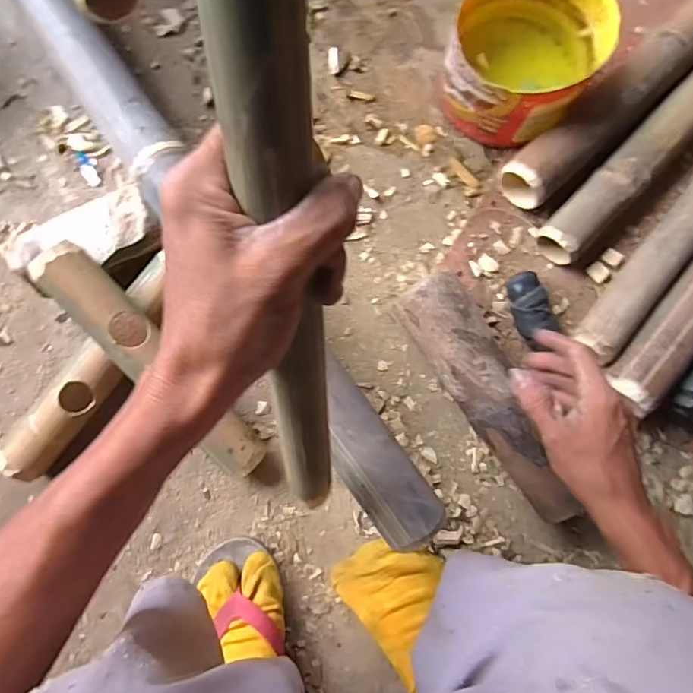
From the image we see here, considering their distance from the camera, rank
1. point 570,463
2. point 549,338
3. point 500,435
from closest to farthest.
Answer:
point 570,463
point 549,338
point 500,435

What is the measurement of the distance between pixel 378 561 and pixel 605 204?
417 mm

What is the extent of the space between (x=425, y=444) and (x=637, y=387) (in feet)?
0.67

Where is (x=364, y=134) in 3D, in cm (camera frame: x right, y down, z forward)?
(2.0, -24.0, 56.8)

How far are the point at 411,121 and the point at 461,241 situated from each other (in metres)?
0.15

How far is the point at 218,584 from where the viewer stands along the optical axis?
479 millimetres

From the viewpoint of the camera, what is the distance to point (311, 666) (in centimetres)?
50.0

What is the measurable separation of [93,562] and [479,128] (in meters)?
0.54

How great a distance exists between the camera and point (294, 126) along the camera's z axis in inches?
6.33

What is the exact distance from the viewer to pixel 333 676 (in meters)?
0.51

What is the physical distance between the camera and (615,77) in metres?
0.54

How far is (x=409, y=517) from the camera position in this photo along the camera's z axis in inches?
15.84

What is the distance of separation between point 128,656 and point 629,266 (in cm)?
54.4

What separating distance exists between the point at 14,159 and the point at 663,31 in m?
0.71

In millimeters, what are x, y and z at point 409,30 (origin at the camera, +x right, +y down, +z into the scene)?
(73, -367, 583)

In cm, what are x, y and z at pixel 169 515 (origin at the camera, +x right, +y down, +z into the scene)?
(-18.4, 17.5, 51.4)

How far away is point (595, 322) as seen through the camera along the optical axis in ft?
1.67

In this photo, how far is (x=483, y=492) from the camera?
1.746ft

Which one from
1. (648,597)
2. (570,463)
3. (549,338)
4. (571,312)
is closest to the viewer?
(648,597)

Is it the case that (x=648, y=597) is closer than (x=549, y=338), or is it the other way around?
(x=648, y=597)

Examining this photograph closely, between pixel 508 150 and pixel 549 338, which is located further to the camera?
pixel 508 150

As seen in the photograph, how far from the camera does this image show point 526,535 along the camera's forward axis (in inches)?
20.79

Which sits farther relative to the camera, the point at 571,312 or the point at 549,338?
the point at 571,312
